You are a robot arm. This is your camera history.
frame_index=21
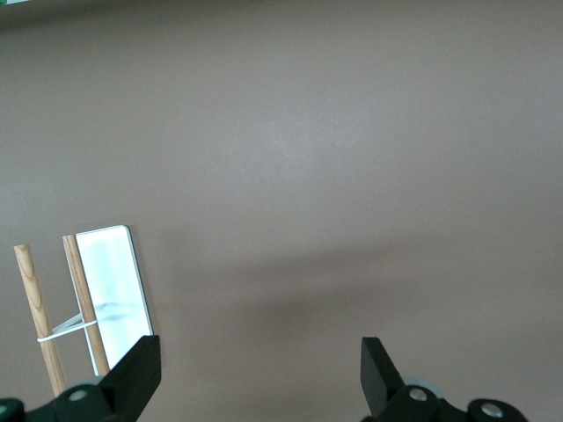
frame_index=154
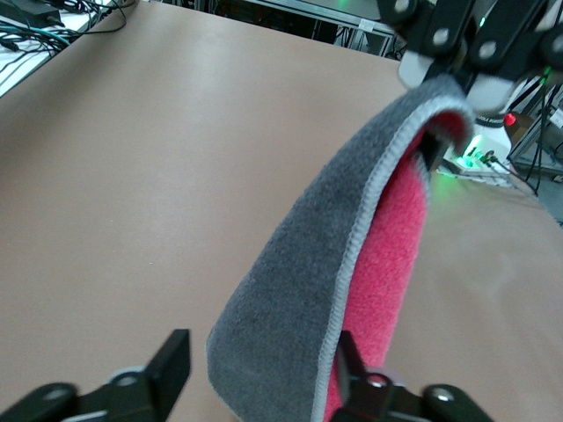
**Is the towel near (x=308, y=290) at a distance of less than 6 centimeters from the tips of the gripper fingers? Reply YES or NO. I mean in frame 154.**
YES.

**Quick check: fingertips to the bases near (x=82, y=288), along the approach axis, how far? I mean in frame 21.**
Looks like 27.2 centimeters.

